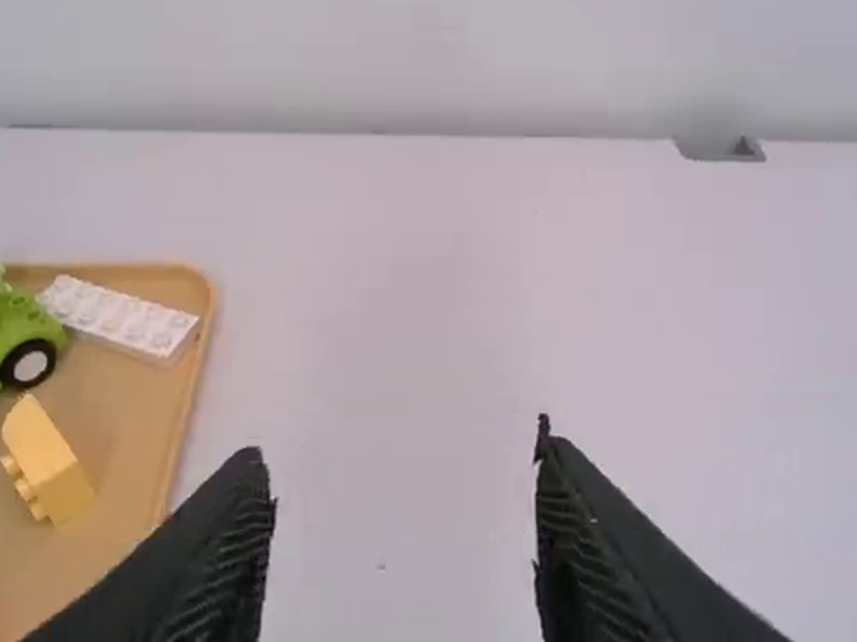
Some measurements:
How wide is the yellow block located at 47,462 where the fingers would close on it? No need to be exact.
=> 3 cm
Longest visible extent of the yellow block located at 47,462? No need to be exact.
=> 6 cm
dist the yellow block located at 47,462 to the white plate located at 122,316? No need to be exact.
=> 11 cm
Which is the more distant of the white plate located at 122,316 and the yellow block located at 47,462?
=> The white plate
